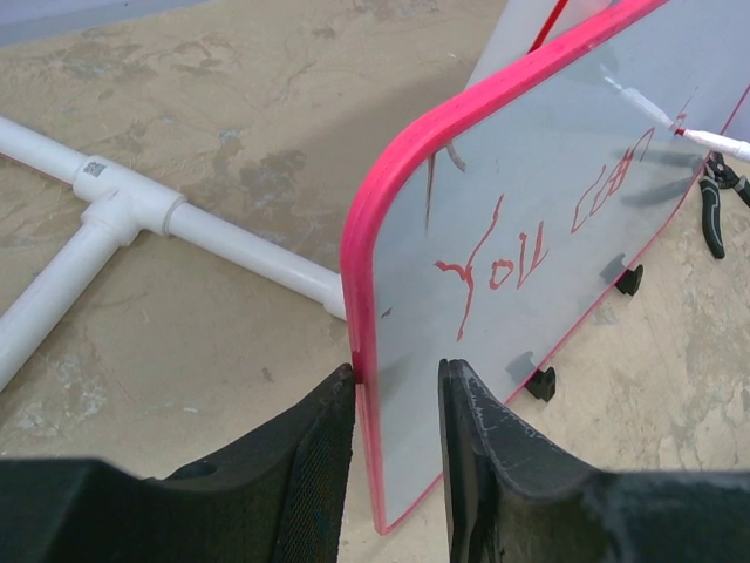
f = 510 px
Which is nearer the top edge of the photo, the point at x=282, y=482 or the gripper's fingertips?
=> the gripper's fingertips
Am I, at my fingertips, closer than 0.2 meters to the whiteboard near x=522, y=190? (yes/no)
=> yes
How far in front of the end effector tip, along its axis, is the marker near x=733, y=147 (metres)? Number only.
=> 0.157
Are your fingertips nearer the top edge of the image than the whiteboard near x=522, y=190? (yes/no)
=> no
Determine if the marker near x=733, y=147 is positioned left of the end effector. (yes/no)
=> no
